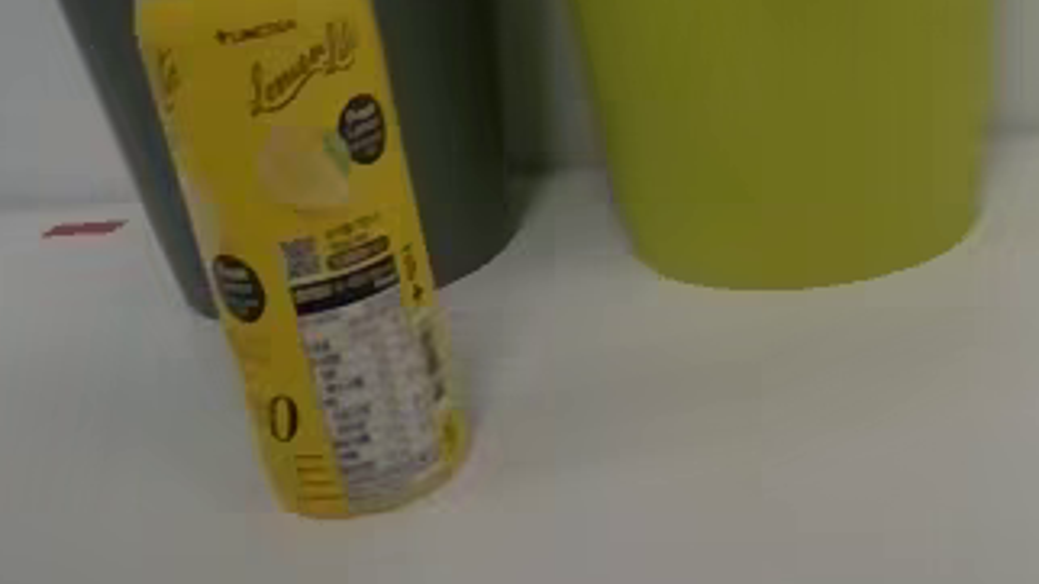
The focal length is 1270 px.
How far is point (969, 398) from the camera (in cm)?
41.2
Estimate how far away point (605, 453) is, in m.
0.407
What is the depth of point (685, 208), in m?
0.505
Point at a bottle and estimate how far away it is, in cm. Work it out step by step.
Position in the image: (266, 66)
Endpoints: (180, 179), (399, 124)
Span in the image = √((399 − 180)² + (179 − 124)²) = 226 px
Actual span ≈ 6.1 cm
Distance = focal length × actual span ÷ span in the image = 1270 × 6.1 ÷ 226 = 34.3 cm
